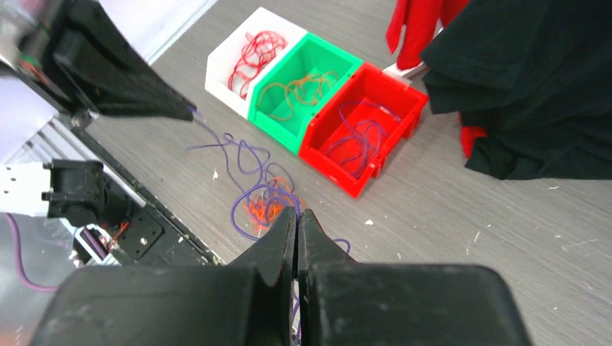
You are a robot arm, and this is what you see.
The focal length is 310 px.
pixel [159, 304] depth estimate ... 3.1 cm
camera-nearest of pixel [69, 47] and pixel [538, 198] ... pixel [69, 47]
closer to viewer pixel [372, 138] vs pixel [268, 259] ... pixel [268, 259]
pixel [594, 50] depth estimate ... 23.9 cm
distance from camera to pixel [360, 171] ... 51.4 cm
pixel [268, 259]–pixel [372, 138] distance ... 47.4 cm
